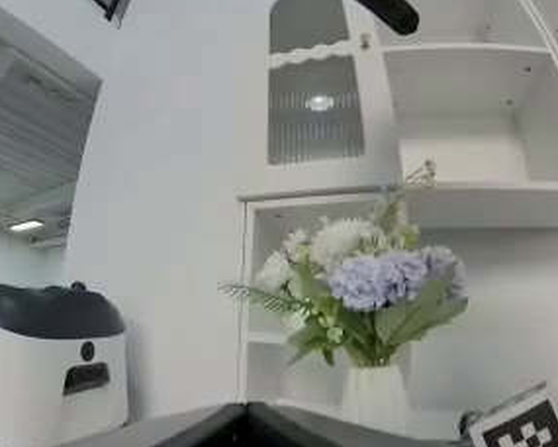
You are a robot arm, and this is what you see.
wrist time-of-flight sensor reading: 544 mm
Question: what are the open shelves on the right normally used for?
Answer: they're used for storing or displaying things.

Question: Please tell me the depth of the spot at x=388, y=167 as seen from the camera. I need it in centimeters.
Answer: 50.0 centimeters

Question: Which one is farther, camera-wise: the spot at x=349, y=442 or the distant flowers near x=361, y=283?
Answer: the distant flowers near x=361, y=283

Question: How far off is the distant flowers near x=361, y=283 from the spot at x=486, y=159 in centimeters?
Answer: 71.8 centimeters

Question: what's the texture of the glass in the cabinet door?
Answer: vertical ribbing

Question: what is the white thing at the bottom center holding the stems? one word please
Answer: vase

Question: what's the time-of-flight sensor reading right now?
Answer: 544 mm

